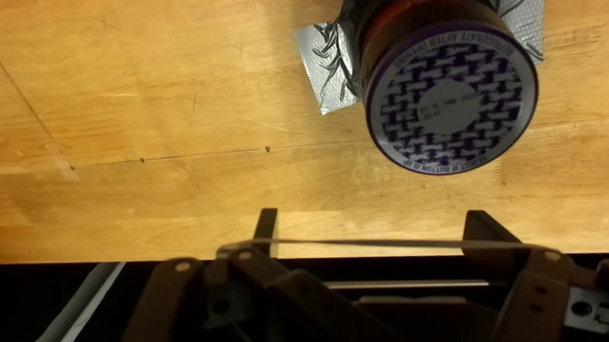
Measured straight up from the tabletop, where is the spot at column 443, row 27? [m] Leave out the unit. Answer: 0.136
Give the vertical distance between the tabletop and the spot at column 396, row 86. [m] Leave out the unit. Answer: 0.137
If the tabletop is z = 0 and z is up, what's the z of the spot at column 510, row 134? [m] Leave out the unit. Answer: 0.138
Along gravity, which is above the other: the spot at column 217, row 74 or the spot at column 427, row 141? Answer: spot at column 427, row 141
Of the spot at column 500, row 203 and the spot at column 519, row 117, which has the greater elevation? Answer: spot at column 519, row 117
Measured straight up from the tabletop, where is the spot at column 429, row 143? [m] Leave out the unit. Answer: 0.137
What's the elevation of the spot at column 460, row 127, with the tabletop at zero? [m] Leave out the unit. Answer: 0.137
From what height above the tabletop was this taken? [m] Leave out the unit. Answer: 0.276
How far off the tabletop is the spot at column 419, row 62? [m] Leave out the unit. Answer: 0.137
